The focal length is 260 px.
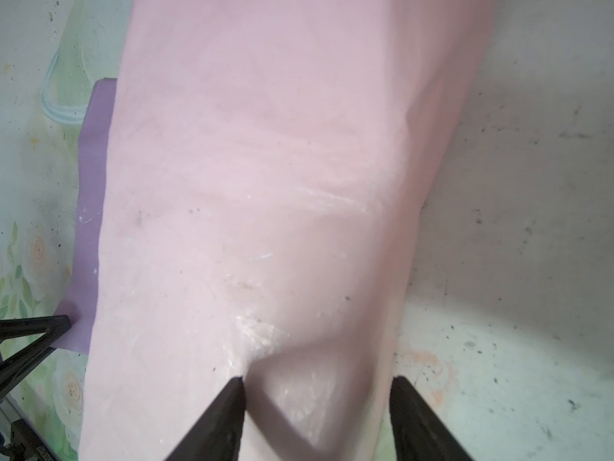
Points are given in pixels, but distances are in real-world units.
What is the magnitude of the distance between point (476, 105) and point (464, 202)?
0.044 m

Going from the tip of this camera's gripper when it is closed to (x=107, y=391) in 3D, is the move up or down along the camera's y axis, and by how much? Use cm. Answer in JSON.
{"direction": "down", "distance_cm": 2.6}

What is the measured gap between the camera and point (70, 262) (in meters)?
0.318

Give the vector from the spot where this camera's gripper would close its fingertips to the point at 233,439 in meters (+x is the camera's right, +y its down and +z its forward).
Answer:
(-0.026, 0.004, -0.015)

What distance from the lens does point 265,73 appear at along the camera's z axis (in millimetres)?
83

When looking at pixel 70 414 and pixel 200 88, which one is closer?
pixel 200 88

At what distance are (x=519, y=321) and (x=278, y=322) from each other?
115mm

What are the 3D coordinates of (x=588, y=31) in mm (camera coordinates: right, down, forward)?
(119, -79, 108)

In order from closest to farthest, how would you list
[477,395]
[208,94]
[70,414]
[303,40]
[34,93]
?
[303,40] < [208,94] < [477,395] < [70,414] < [34,93]

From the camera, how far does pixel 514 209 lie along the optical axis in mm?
118

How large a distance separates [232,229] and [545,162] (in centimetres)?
13.9

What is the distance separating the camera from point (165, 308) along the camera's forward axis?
0.352 feet

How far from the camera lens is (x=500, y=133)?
4.78 inches

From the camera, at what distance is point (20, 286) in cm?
38.8

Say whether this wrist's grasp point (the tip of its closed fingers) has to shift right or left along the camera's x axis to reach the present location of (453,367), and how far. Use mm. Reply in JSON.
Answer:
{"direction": "right", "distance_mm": 73}

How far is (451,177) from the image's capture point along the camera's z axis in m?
0.131

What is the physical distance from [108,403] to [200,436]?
0.388 ft

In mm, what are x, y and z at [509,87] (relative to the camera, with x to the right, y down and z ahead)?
(96, -63, 120)

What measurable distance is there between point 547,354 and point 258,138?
0.152 meters

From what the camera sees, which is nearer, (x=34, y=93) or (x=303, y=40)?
(x=303, y=40)

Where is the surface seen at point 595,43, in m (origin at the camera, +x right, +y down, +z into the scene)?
(0.121, -0.073, 0.107)

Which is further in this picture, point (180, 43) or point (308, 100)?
point (180, 43)

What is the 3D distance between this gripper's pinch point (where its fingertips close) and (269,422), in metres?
0.018

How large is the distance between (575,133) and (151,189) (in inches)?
7.23

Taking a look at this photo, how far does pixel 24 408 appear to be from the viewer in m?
0.391

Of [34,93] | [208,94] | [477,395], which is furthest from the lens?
[34,93]

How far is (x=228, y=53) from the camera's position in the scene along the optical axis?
90 mm
